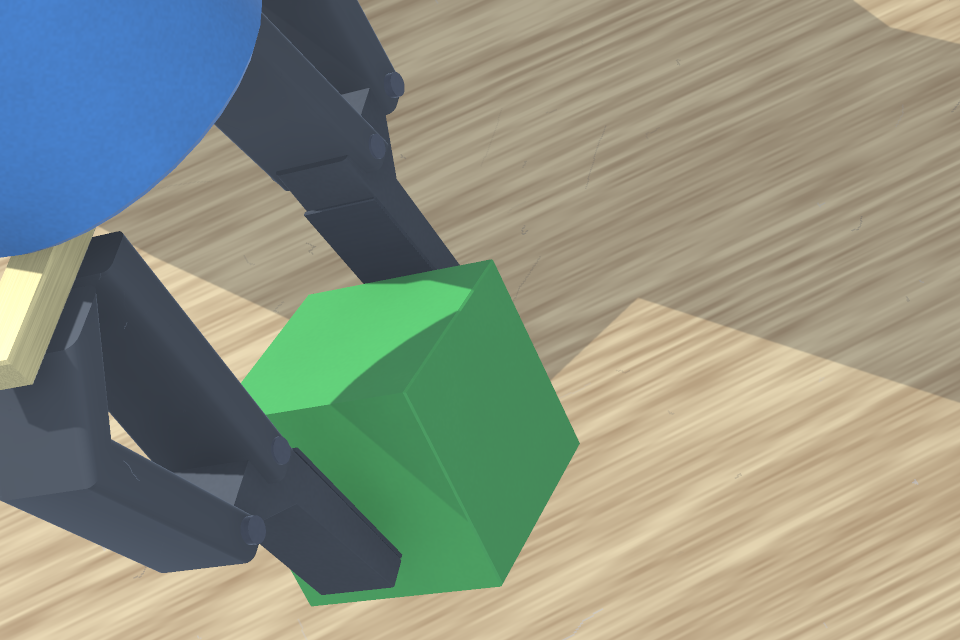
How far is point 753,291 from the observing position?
52.1 centimetres

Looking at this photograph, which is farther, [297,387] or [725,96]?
[725,96]

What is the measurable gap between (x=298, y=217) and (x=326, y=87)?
0.495 feet

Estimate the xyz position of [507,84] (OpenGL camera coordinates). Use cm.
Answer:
(0.7, 5.8, -54.8)

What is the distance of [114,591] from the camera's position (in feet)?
1.61

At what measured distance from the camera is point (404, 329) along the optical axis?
0.39m

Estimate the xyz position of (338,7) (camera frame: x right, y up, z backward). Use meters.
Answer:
(-0.025, 0.055, -0.392)

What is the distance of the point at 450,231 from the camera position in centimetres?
52.9

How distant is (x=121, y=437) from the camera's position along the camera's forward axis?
507 millimetres

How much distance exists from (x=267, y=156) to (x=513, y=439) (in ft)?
0.22

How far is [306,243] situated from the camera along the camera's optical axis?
0.53 metres

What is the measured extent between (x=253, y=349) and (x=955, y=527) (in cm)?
16.4

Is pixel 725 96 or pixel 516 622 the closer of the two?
pixel 516 622

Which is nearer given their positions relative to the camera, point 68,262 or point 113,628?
point 68,262

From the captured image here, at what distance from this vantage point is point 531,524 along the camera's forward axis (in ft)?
1.31

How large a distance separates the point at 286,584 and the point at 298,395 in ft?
0.37

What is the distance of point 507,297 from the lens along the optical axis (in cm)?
40.4

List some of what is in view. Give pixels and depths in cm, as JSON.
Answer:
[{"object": "block", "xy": [422, 420], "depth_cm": 37.4}]
